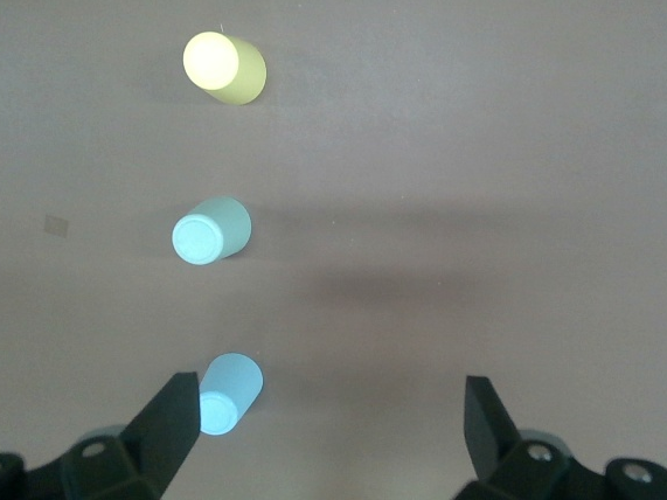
To bring the tool in line with the blue cup near (214, 231), nudge it left.
The distance from the camera to the blue cup near (214, 231) is 48.3 centimeters.
